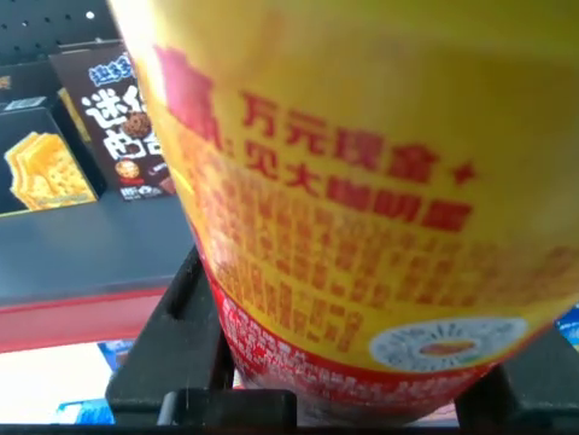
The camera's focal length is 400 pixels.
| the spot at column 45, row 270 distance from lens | 34 centimetres |
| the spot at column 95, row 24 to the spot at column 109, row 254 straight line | 28 centimetres |
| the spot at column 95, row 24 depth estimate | 45 centimetres |
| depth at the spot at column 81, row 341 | 32 centimetres |
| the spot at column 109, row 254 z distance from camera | 35 centimetres |
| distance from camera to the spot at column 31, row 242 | 37 centimetres |
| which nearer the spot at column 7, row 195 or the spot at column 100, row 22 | the spot at column 7, row 195 |
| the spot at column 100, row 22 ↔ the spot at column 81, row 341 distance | 35 centimetres |
